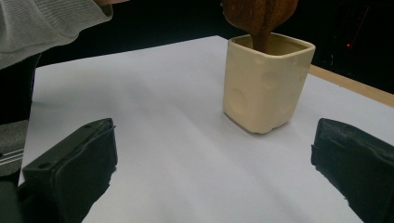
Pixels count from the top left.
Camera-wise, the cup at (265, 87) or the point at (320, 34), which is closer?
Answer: The cup at (265, 87).
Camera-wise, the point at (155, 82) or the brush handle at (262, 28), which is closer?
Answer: The brush handle at (262, 28).
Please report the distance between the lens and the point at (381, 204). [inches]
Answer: 2.4 inches.
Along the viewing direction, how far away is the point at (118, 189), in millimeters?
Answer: 204 millimeters.
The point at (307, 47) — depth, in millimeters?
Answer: 236 millimeters.
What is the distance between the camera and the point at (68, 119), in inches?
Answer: 11.7 inches.
